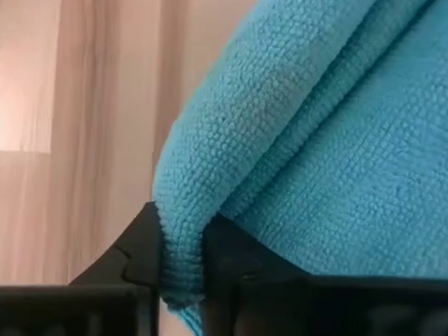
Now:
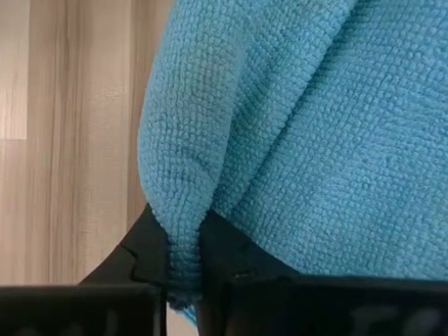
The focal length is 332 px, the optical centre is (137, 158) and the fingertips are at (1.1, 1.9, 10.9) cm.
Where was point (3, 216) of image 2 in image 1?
[24, 227]
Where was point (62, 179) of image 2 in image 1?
[85, 194]
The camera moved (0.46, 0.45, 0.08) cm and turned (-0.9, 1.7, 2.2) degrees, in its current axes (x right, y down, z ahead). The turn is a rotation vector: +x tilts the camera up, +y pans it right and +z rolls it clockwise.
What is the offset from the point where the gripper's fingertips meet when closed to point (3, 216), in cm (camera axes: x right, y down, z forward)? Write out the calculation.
In image 1: (24, 227)
Lens distortion: small
Without the rotation = (24, 227) rotated by (0.9, -1.7, -2.2) degrees = (16, 227)
Disparity in x = 16 - 3 = 13 px
Pixels from centre = 16 - 137 = -121 px
Depth = (focal length · move right - pixels from centre · move ahead) / disparity = (332 · 0.46 - (-121) · 0.08) / 13 = (152.72 - (-9.68)) / 13 = 162.4 / 13 = 12.5 cm
Right of the camera = (x - centre x) · depth / focal length = (3 - 137) · 12.5 / 332 = -5.0 cm
Down from the camera = (y - centre y) · depth / focal length = (216 - 158) · 12.5 / 332 = 2.2 cm
From the fingertips = (right, down, depth) - fingertips = (-5.0, 2.2, 12.5) - (1.1, 1.9, 10.9) = (-6.1, 0.3, 1.6) cm
Between the fingers? no
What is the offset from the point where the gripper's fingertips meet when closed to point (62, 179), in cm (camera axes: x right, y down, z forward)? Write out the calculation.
In image 1: (85, 194)
Lens distortion: small
Without the rotation = (85, 194) rotated by (0.9, -1.7, -2.2) degrees = (76, 191)
Disparity in x = 76 - 62 = 14 px
Pixels from centre = 76 - 137 = -61 px
Depth = (focal length · move right - pixels from centre · move ahead) / disparity = (332 · 0.46 - (-61) · 0.08) / 14 = (152.72 - (-4.88)) / 14 = 157.6 / 14 = 11.3 cm
Right of the camera = (x - centre x) · depth / focal length = (62 - 137) · 11.3 / 332 = -2.6 cm
Down from the camera = (y - centre y) · depth / focal length = (179 - 158) · 11.3 / 332 = 0.7 cm
From the fingertips = (right, down, depth) - fingertips = (-2.6, 0.7, 11.3) - (1.1, 1.9, 10.9) = (-3.7, -1.2, 0.4) cm
Between the fingers? maybe
